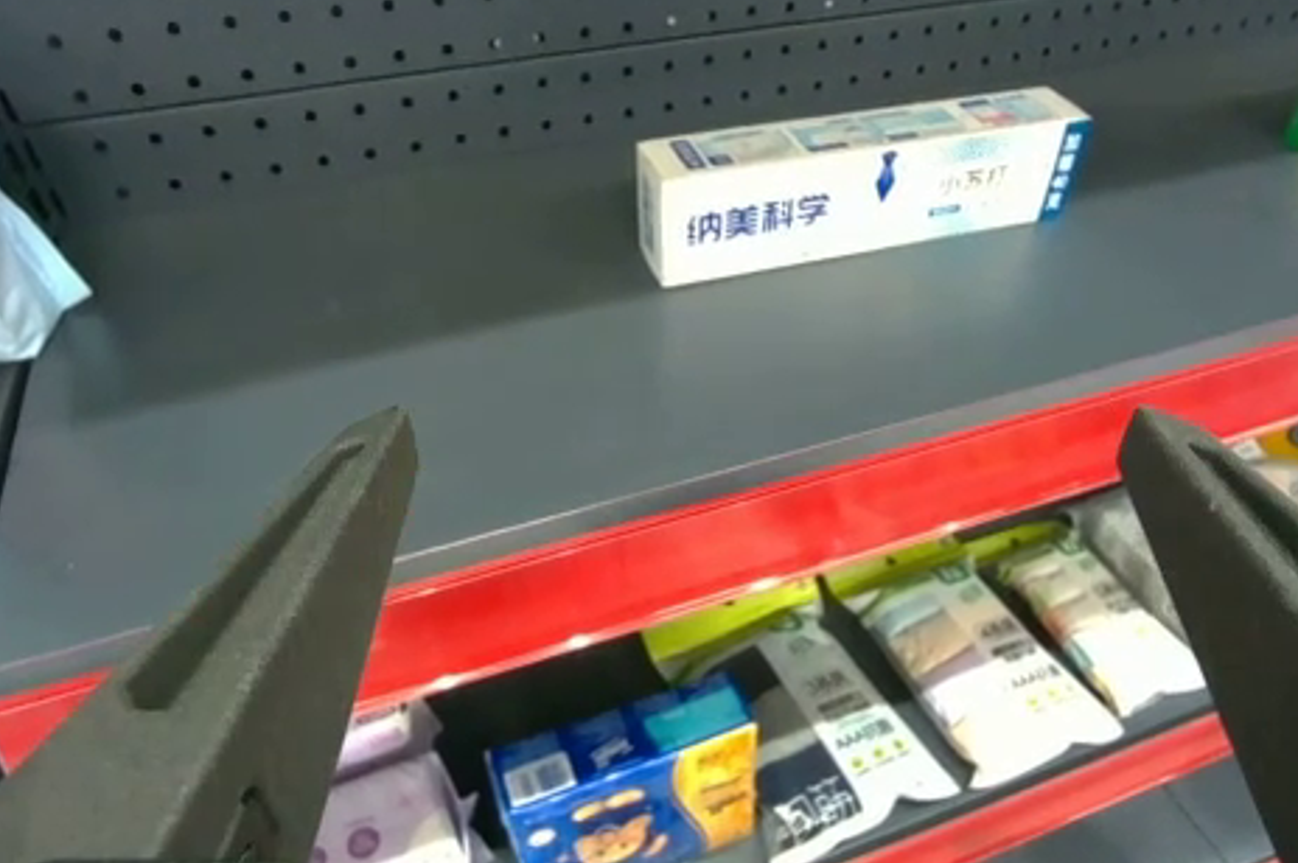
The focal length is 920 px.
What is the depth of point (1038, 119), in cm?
44.7
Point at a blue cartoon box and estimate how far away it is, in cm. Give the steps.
Position in the image: (623, 785)
Endpoints: (511, 835), (755, 753)
Apparent size = sqrt((755 - 511)^2 + (835 - 753)^2) = 257 px
Real size ≈ 15.8 cm
Distance from the camera = focal length * real size / apparent size = 920 * 15.8 / 257 = 56.6 cm
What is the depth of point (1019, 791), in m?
0.70
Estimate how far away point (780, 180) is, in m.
0.41
